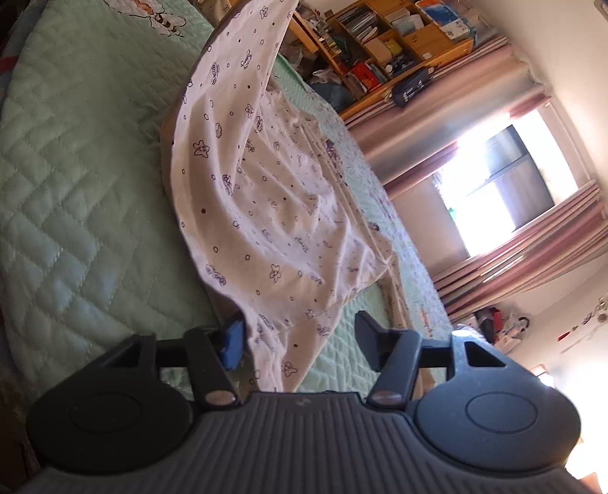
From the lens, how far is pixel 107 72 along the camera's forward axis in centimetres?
15.5

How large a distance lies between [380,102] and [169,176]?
2.503 metres

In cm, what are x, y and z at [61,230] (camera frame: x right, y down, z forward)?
(-11.2, -0.8, 9.5)

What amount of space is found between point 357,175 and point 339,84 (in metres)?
1.632

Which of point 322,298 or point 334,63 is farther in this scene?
point 334,63

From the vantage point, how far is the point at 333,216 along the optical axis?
1.371 ft

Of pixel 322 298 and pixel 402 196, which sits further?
pixel 402 196

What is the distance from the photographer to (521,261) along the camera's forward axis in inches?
78.94

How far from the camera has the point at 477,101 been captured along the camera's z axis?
1.982 m

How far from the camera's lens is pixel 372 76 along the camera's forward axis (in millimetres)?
2020

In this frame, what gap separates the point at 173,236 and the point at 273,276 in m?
0.078

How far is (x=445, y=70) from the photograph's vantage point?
6.522ft

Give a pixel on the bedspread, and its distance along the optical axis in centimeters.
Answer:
(76,190), 10.9 centimeters

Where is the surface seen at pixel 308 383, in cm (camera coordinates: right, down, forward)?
(0.3, 10.2, 19.8)

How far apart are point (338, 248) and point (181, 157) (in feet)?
0.753

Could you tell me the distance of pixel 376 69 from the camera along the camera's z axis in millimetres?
2034

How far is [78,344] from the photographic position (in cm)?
8.3

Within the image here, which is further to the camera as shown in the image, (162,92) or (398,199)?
(398,199)
